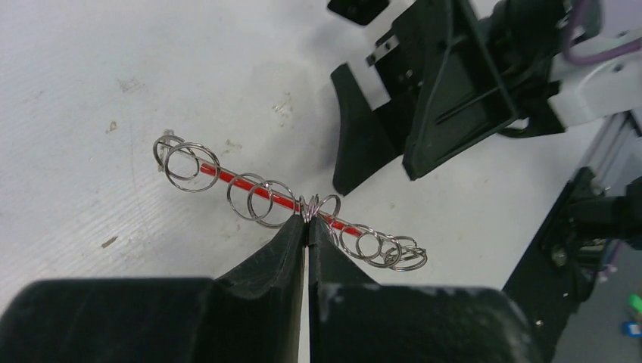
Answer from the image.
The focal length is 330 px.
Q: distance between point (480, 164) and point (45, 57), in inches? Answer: 18.8 inches
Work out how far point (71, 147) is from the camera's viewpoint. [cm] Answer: 25.0 centimeters
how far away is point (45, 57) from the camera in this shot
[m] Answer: 0.251 meters
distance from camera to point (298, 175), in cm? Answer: 32.8 centimeters
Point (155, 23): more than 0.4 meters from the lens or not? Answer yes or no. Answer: No
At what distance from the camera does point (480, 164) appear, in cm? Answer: 44.3 centimeters
